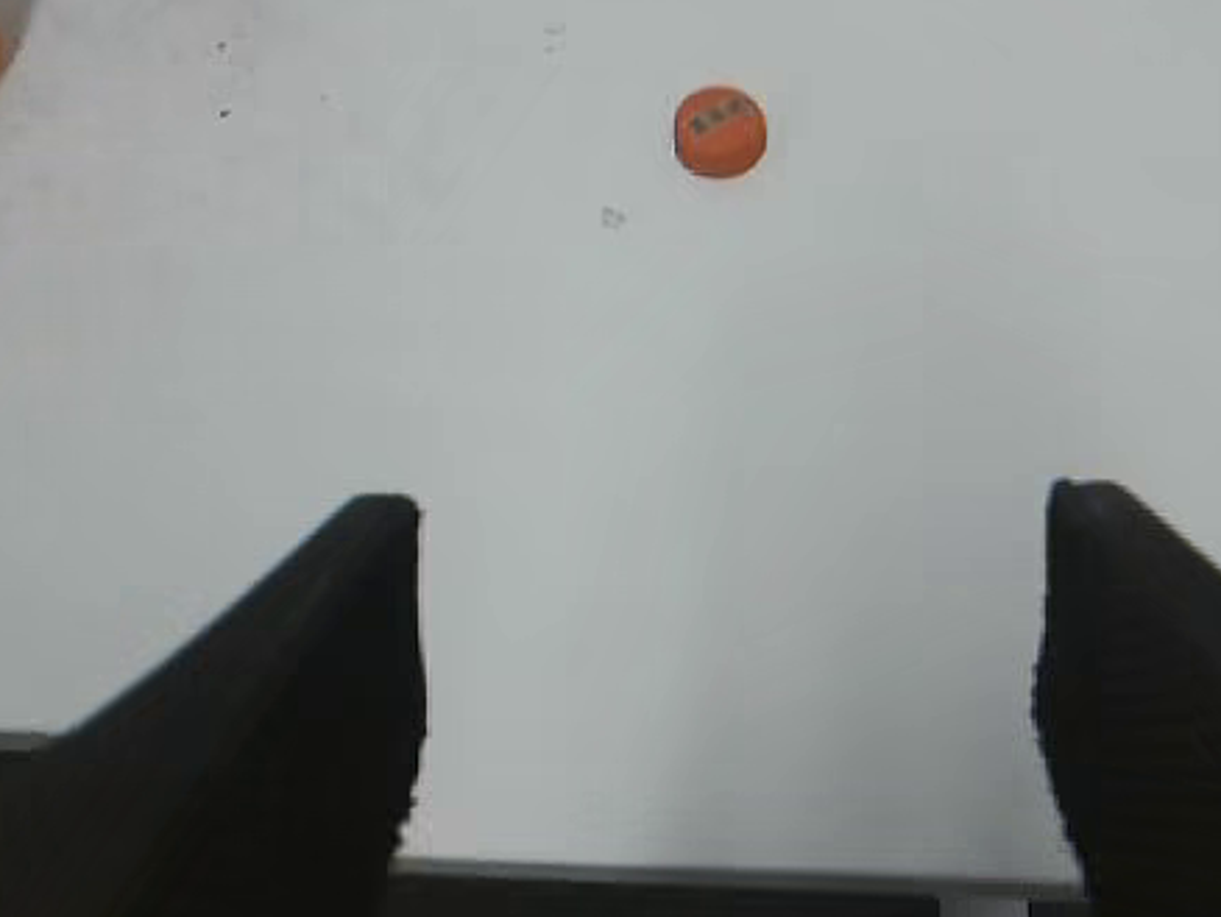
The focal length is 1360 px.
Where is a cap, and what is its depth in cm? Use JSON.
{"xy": [720, 129], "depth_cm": 41.3}
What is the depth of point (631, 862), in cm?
31.0
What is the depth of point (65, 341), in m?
0.39
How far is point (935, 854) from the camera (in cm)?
31.1
